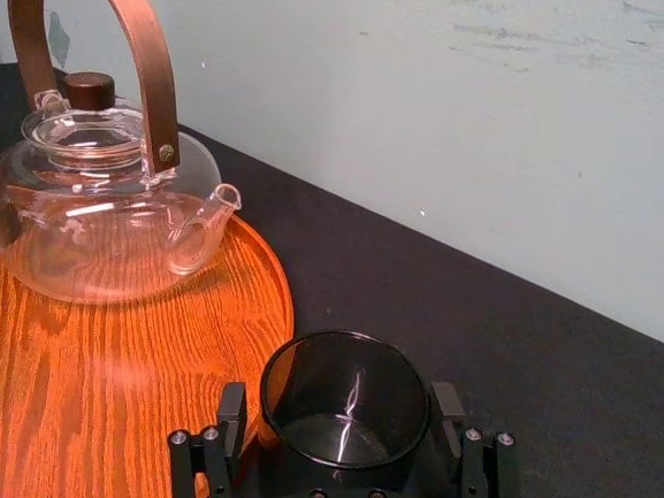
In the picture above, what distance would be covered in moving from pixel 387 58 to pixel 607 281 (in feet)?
0.774

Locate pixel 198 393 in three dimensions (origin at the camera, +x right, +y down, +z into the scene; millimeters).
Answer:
(-69, 75, 229)

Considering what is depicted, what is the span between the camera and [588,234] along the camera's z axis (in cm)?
32.0

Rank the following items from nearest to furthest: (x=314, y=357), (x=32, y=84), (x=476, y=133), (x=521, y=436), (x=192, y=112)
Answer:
(x=314, y=357) < (x=521, y=436) < (x=32, y=84) < (x=476, y=133) < (x=192, y=112)

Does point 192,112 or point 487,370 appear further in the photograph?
point 192,112

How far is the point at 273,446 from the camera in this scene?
0.535 ft

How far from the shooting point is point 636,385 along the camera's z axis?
10.65 inches

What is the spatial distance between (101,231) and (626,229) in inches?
12.98

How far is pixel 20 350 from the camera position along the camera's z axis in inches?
9.48

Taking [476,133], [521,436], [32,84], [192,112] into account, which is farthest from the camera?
[192,112]

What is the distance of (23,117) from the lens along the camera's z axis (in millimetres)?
537

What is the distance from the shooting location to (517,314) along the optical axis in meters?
0.316

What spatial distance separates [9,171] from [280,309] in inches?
6.99

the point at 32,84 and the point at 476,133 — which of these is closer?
the point at 32,84

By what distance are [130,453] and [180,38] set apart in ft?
1.526

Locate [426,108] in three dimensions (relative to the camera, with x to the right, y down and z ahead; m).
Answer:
(0.074, -0.111, 0.361)

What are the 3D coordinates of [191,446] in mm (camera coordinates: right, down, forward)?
(-46, 64, 144)

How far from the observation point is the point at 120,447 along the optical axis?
200 mm

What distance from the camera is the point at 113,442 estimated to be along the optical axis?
0.663 ft

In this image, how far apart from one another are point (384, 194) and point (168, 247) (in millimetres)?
218

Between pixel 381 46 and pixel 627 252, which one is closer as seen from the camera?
pixel 627 252

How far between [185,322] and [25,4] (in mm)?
207

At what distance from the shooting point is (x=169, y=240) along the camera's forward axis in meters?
0.259
